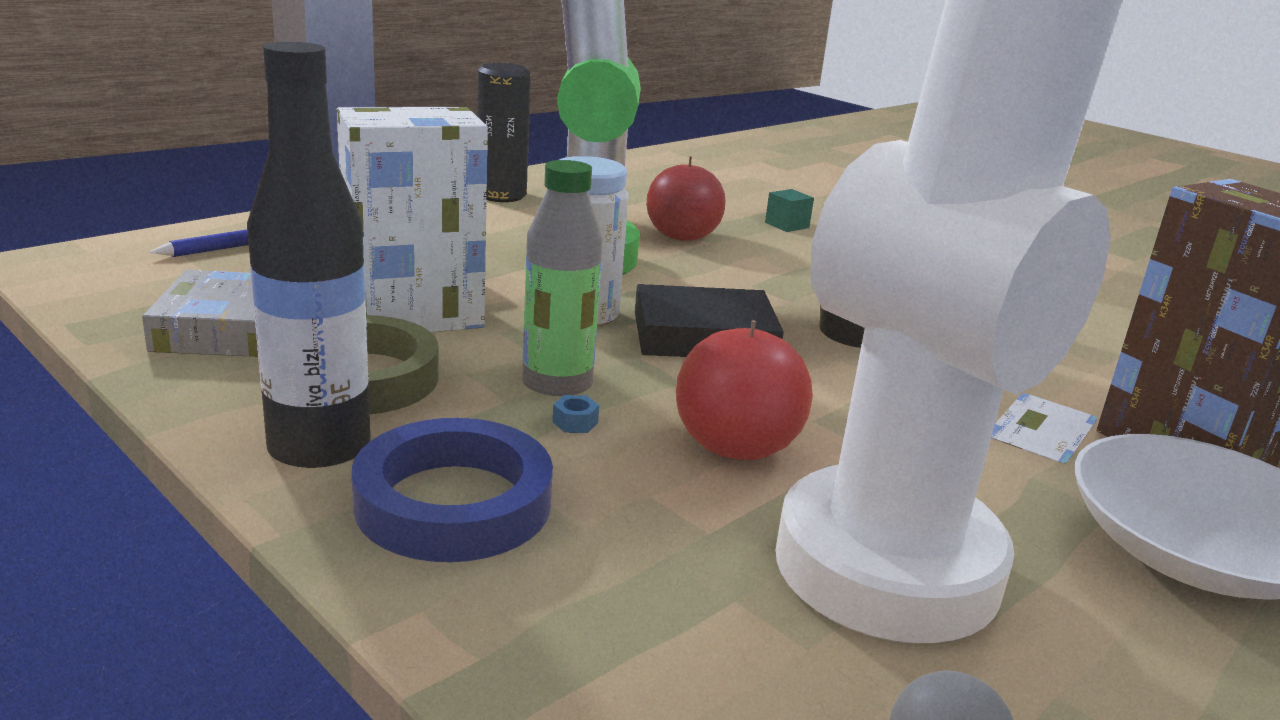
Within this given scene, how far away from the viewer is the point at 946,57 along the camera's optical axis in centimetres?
42.9

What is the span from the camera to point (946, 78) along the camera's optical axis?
0.429m

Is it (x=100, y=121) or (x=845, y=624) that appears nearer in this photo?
(x=845, y=624)

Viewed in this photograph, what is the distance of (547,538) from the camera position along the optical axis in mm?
551

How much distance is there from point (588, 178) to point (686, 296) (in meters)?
0.186

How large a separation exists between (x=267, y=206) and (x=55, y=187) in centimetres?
330.5

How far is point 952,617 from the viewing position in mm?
489

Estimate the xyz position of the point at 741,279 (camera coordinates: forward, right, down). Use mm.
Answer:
(926, 91, -72)

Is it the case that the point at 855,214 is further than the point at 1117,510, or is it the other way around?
the point at 1117,510

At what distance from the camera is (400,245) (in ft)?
2.406

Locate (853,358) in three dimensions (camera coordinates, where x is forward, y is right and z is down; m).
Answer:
(0.792, 0.164, -0.001)

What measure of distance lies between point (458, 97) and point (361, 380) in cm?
416.6

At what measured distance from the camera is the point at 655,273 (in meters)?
0.923

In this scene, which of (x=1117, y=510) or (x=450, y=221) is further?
(x=450, y=221)

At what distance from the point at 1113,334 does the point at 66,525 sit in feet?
5.458

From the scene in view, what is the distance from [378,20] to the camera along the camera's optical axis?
4167mm

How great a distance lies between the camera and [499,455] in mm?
597
